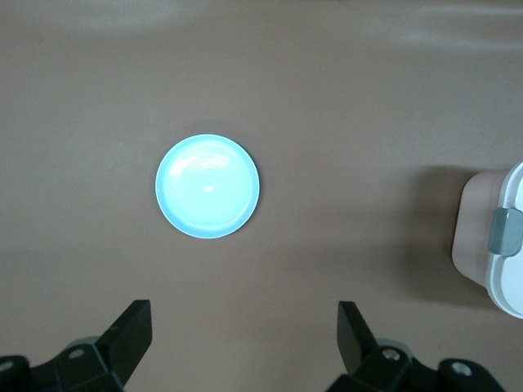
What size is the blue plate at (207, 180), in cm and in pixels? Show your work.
Actual span: about 18.6 cm
Edge pixels: (155, 186), (259, 186)
Apparent span = 259 - 155 = 104 px
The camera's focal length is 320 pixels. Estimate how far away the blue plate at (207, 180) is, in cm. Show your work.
Distance = focal length * actual span / apparent span = 320 * 18.6 / 104 = 57.2 cm
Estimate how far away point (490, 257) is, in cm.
44.4
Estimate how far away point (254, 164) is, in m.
0.564
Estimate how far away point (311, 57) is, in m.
0.568
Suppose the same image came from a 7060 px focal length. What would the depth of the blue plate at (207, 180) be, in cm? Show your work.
Distance = focal length * actual span / apparent span = 7060 * 18.6 / 104 = 1262.7 cm
